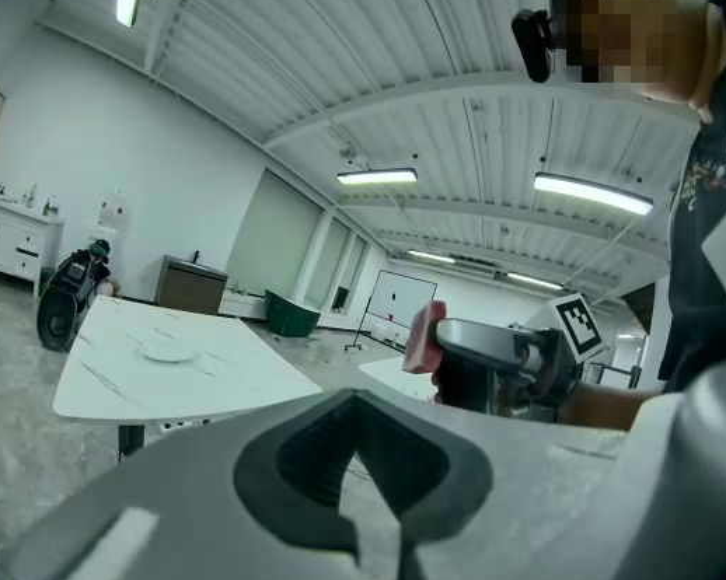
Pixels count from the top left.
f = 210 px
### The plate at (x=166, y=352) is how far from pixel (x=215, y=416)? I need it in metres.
around 0.29 meters

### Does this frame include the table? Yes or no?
yes

